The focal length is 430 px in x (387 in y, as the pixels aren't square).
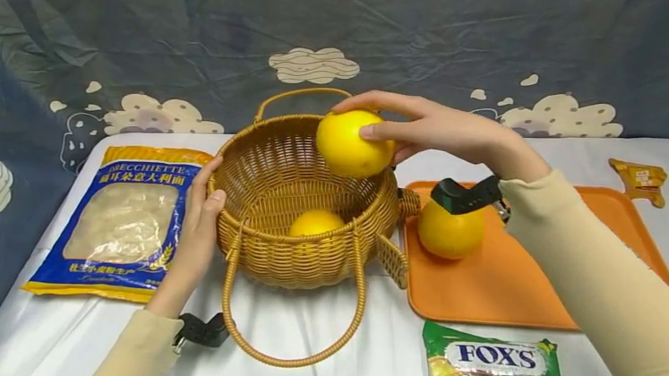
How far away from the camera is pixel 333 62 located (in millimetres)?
592

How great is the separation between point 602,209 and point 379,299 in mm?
320

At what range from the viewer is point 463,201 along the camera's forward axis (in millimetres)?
382

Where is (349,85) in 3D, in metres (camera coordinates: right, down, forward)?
(0.022, -0.163, 0.613)

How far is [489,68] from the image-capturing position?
585mm

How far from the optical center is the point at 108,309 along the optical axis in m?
0.51

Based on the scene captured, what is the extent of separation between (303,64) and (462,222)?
0.31m

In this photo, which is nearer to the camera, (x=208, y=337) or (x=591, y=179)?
(x=208, y=337)

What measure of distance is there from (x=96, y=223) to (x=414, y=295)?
1.346 ft

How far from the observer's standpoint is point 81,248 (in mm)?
526

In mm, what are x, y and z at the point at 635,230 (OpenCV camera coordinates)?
(372, 57, 565)

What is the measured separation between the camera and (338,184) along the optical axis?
2.041ft

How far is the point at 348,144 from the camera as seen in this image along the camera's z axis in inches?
15.87

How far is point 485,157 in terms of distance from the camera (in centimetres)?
36.9

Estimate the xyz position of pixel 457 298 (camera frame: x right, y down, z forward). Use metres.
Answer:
(0.141, 0.141, 0.523)

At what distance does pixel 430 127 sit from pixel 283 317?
29.9 centimetres

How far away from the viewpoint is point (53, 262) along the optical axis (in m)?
0.52

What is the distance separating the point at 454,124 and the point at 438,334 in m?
0.27

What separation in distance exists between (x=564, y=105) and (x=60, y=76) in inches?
28.46
